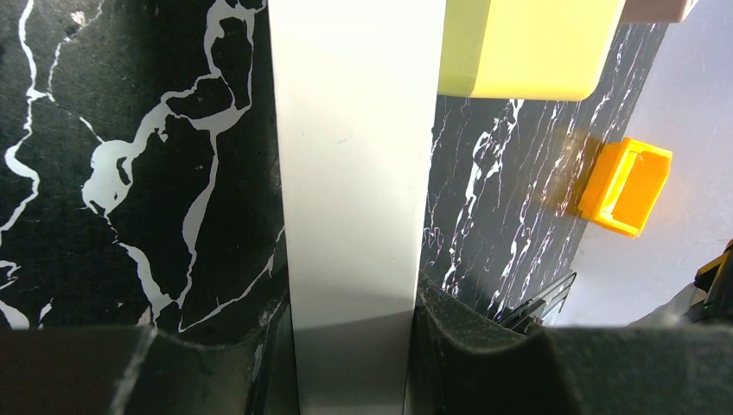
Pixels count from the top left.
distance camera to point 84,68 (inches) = 3.5
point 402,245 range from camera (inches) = 3.4
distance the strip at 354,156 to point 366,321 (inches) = 1.7
